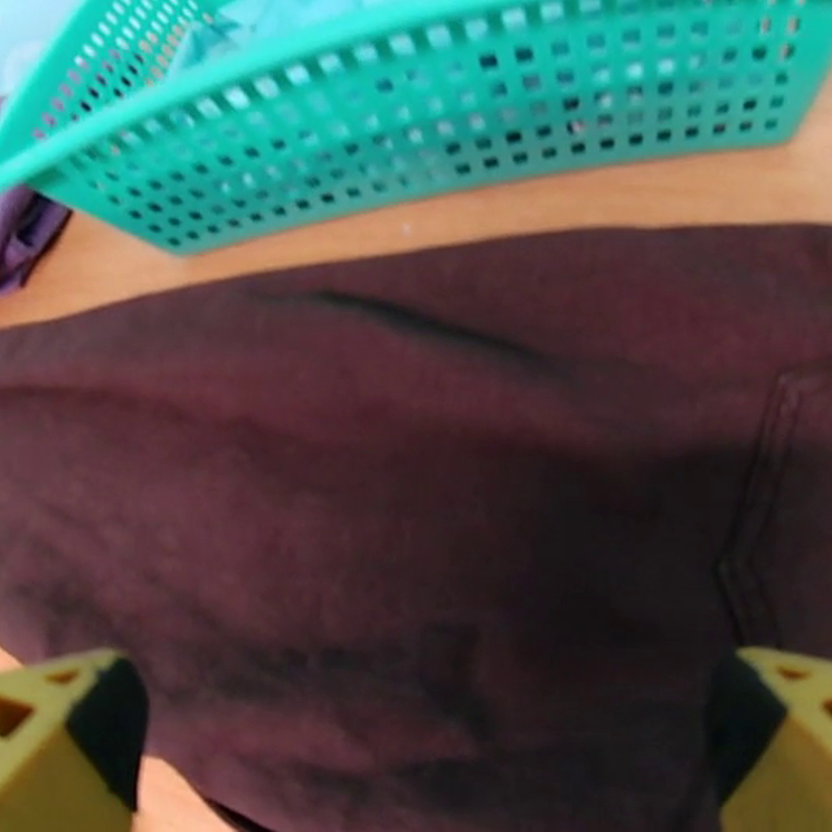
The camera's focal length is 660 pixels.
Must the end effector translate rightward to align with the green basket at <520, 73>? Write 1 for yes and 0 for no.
1
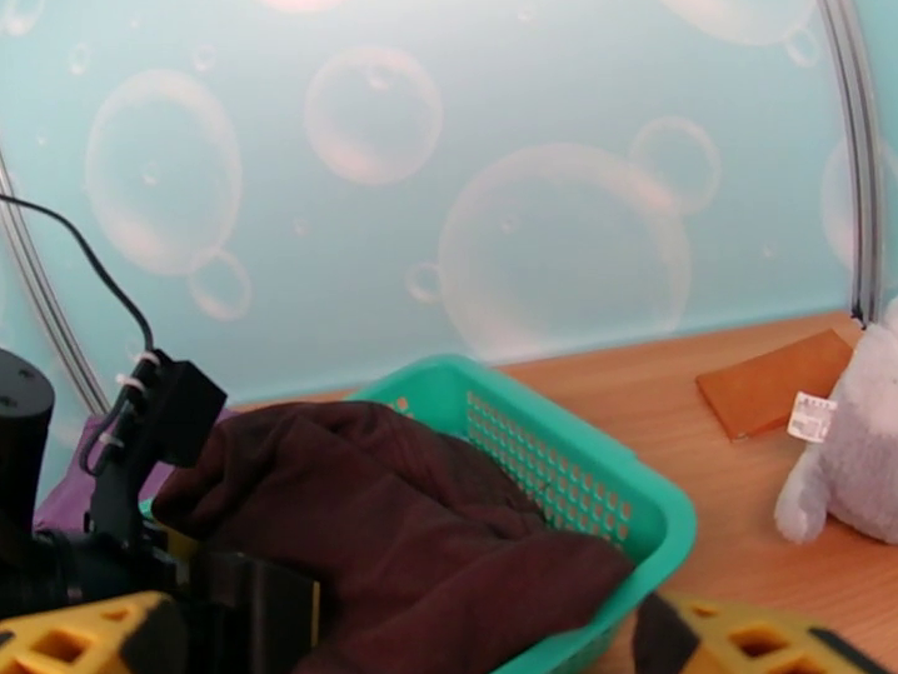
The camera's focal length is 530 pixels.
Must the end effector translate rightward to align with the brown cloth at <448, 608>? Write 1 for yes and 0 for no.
1
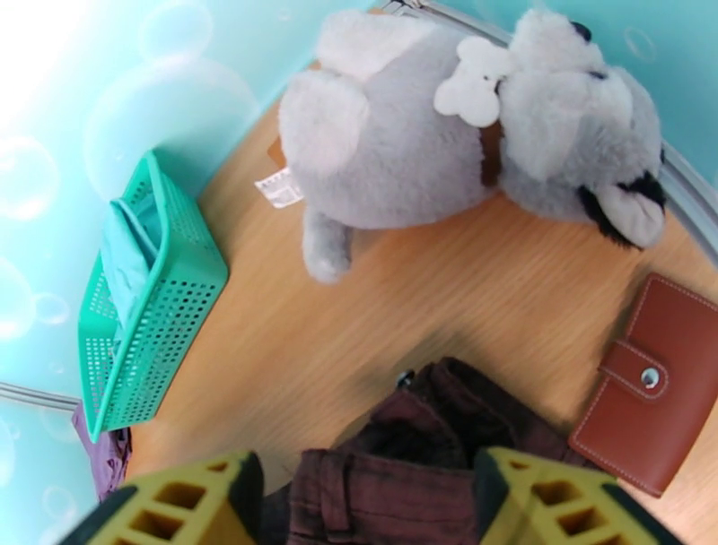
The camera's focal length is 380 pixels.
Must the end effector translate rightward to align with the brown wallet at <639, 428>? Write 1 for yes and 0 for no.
1
